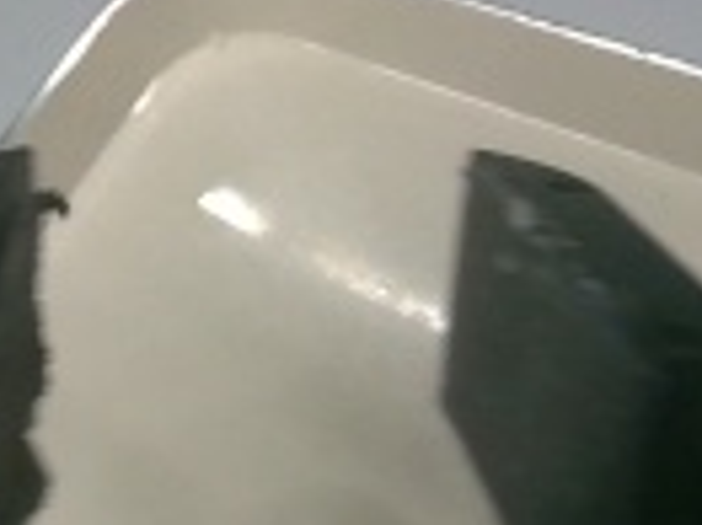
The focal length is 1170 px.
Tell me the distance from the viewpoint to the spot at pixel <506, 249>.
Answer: 9.8 centimeters
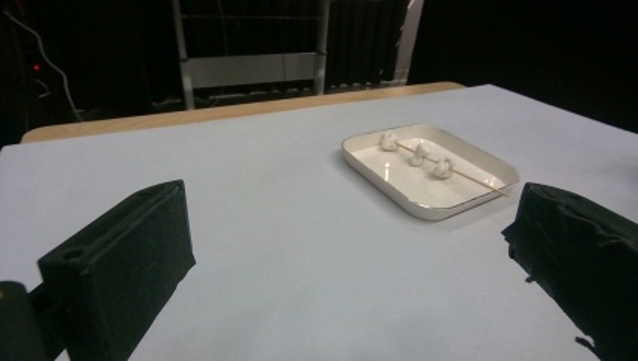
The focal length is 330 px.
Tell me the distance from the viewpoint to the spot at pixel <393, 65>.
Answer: 251.4 centimeters
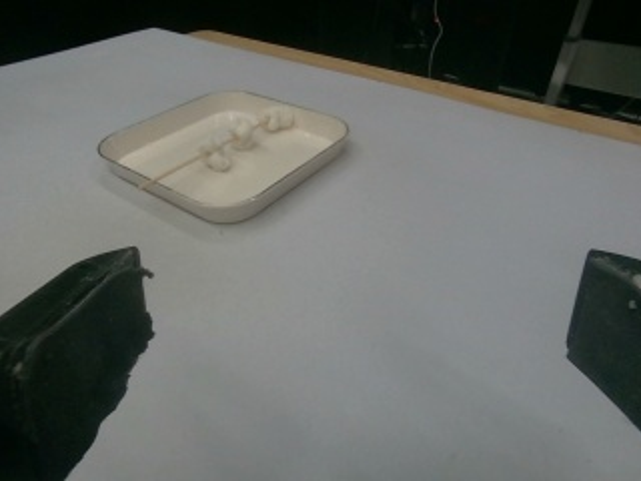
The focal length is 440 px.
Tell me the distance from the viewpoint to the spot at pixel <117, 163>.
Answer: 29.7 centimeters
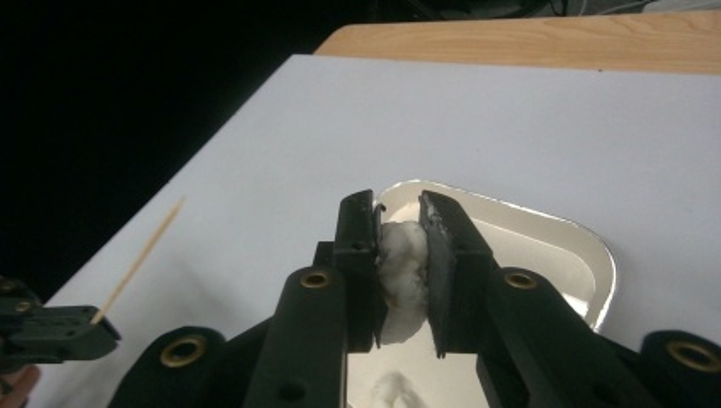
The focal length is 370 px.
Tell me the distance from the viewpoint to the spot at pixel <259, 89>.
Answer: 51.6 centimeters
